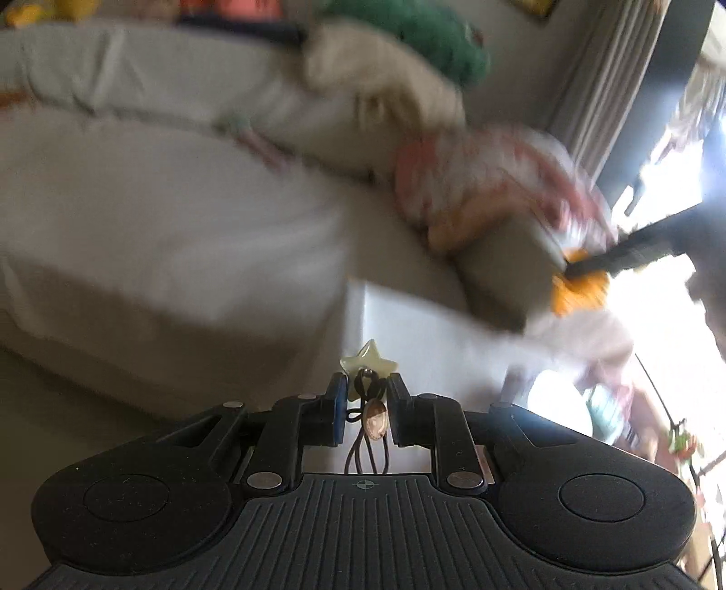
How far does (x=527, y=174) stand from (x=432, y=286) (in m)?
0.311

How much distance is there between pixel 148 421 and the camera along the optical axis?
1.974 ft

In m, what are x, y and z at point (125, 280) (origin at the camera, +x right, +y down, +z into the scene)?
(-0.319, -0.026, 0.369)

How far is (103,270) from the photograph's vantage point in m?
0.359

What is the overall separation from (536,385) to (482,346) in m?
0.188

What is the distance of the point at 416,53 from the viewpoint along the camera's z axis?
2.258ft

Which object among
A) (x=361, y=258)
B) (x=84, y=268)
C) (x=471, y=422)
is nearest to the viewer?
(x=471, y=422)

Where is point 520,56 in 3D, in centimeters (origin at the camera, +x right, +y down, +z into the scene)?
(52.7, -82.4, 83.7)

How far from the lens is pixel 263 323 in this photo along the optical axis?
0.434 m

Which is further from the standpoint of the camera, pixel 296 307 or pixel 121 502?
pixel 296 307

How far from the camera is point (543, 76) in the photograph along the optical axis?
2.832 ft

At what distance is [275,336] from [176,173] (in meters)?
0.395

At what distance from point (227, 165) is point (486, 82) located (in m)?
0.851

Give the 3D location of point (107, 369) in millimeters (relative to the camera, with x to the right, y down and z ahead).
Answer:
(-456, 124, 465)

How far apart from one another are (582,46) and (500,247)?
85.5 cm

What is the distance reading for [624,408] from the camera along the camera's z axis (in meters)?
0.338

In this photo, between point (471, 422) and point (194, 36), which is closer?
point (471, 422)

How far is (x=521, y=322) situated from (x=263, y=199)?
49.1cm

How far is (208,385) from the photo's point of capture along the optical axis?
0.481 metres

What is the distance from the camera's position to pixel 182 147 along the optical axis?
62.4 centimetres

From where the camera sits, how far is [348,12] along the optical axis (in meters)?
0.622

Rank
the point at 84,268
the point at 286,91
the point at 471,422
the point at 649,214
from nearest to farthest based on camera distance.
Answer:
the point at 471,422 < the point at 84,268 < the point at 286,91 < the point at 649,214

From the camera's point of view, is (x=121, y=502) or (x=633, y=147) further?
(x=633, y=147)
